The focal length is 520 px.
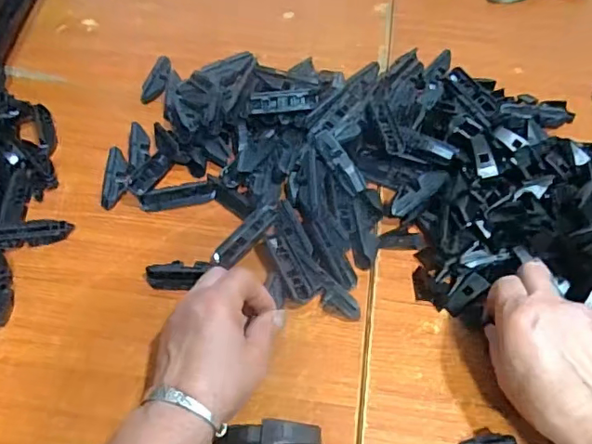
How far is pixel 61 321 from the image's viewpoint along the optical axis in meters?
0.448

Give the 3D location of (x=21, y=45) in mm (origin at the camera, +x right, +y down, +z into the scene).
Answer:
(-372, -240, 711)

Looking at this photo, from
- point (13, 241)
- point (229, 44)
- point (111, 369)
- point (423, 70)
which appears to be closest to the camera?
point (111, 369)

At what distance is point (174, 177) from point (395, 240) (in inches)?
9.63

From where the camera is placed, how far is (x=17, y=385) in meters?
0.411

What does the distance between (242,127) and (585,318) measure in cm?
37.5

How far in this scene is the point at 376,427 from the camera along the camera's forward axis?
390 millimetres

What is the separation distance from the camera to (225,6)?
0.773 m

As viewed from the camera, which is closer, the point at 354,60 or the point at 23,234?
the point at 23,234

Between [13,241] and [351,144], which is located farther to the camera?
[351,144]

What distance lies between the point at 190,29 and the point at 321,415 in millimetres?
577

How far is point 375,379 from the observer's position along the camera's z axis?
1.358 feet

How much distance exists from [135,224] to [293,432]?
0.257m

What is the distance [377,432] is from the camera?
38.8 cm

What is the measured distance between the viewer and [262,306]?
1.350 feet

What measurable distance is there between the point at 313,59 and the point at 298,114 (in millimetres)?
174

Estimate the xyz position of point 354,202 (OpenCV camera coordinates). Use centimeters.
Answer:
(5.7, -1.8, 50.6)

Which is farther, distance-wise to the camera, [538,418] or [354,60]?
[354,60]

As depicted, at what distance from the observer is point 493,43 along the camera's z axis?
2.385 ft

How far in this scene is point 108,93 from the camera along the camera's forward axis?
25.64 inches

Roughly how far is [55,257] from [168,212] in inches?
4.41

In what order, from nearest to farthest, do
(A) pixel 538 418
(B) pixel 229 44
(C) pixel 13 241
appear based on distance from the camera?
(A) pixel 538 418, (C) pixel 13 241, (B) pixel 229 44

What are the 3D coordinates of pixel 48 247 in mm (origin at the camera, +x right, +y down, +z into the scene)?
(-234, 24, 495)
